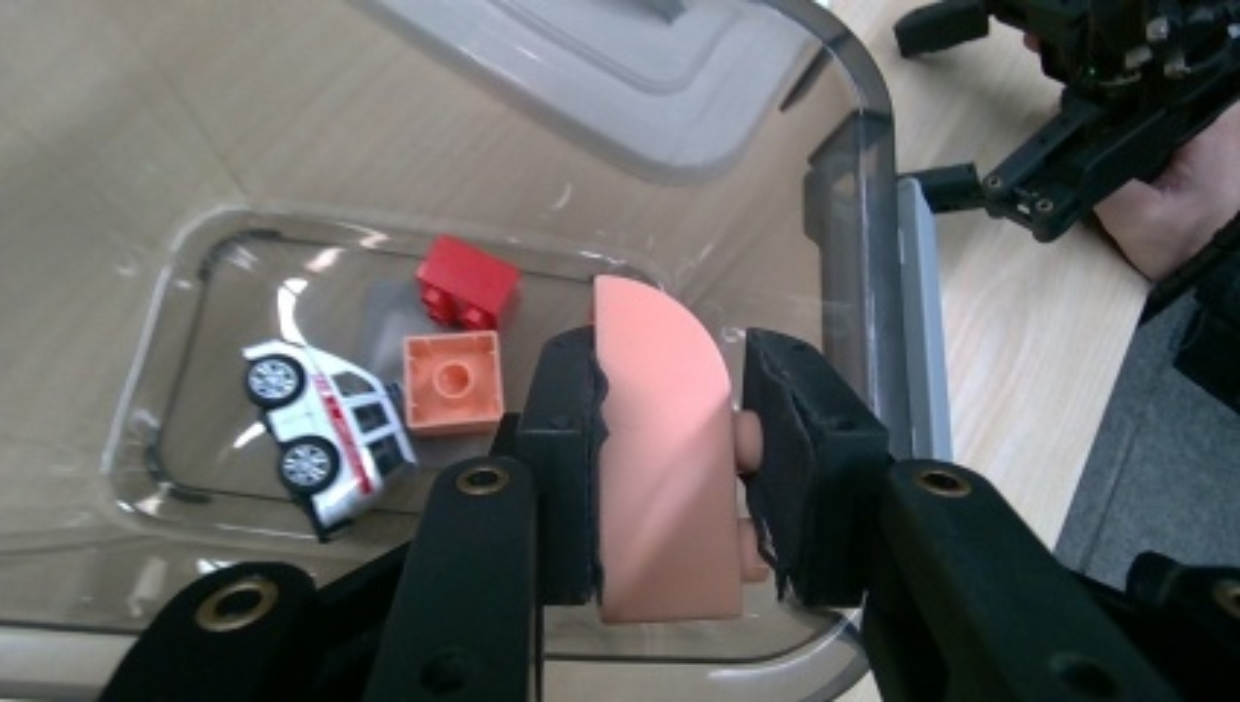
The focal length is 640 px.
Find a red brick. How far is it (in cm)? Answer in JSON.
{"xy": [469, 282], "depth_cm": 22.0}
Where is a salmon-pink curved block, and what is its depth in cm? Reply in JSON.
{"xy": [662, 451], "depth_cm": 9.7}
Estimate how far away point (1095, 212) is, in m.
0.306
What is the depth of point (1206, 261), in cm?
28.7
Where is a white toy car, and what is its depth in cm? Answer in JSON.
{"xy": [323, 428], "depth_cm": 19.0}
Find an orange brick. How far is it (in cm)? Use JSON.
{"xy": [451, 384], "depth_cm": 21.9}
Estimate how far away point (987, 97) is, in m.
0.330
